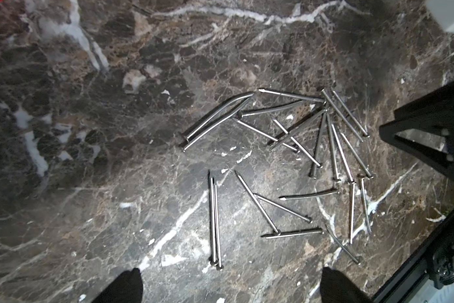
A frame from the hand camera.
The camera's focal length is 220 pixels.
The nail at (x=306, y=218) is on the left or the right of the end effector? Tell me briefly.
It's right for the nail at (x=306, y=218).
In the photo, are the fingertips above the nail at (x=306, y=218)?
No.
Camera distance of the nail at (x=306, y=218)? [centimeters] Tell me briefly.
Roughly 22.6cm from the viewpoint.
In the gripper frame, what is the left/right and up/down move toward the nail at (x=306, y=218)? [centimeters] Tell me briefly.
You'd move 7.6cm right and 6.8cm down.
